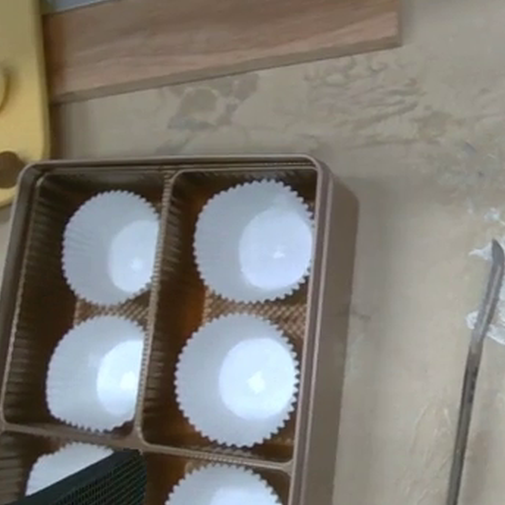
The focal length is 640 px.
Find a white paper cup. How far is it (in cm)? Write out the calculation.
Pixel: (99, 354)
Endpoints: (88, 428), (100, 316)
Size in the image = √((100 − 88)² + (428 − 316)²) = 113 px
Real size ≈ 6.7 cm
Distance from the camera = focal length × real size ÷ size in the image = 640 × 6.7 ÷ 113 = 37.9 cm
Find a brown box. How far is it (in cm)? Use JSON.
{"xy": [176, 182], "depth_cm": 36.3}
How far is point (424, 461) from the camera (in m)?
0.345
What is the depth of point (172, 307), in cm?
36.8
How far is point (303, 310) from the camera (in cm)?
36.1
